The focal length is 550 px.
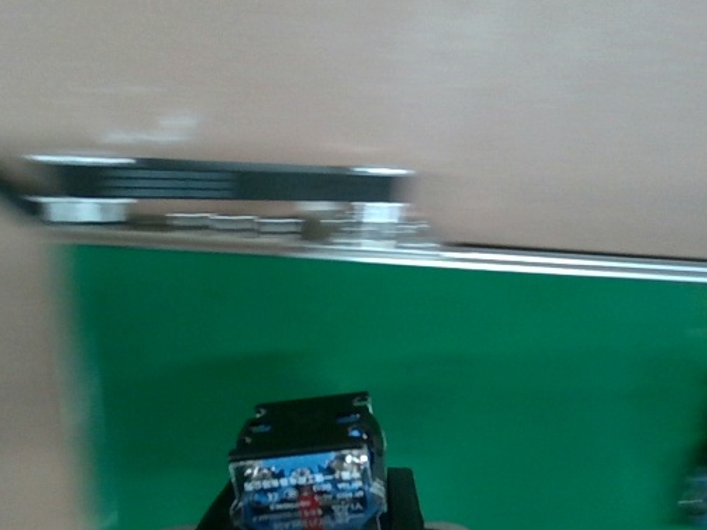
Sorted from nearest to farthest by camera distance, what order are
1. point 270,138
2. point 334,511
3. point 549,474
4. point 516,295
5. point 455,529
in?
point 334,511 < point 455,529 < point 516,295 < point 549,474 < point 270,138

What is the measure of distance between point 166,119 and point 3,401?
160 millimetres

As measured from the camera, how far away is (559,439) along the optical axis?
8.36 inches

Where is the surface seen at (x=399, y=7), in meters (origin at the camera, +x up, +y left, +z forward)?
(0.106, -0.019, 0.229)

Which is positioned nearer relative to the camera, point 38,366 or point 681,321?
point 681,321

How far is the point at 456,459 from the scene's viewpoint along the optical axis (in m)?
0.21

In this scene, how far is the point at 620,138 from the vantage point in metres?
0.25

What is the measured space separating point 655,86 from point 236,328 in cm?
21.5

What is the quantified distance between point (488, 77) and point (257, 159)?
10.7cm

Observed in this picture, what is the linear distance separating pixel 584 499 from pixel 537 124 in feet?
0.54

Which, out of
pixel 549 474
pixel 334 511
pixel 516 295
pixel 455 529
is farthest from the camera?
pixel 549 474

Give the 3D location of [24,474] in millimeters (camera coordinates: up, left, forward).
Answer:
(-108, 170, 273)

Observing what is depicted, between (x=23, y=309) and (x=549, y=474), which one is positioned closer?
(x=549, y=474)

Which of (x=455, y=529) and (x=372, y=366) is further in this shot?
(x=372, y=366)

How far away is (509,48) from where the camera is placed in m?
0.24

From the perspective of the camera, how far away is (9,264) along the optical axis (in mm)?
242

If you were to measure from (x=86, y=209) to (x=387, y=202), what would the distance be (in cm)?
10.8

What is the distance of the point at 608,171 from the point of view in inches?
10.16

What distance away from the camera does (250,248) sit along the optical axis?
18.2cm

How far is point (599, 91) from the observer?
24.7 centimetres

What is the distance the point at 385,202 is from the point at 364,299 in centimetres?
4.6

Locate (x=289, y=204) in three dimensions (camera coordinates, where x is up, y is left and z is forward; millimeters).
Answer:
(22, 24, 204)

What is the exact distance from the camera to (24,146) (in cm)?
22.9
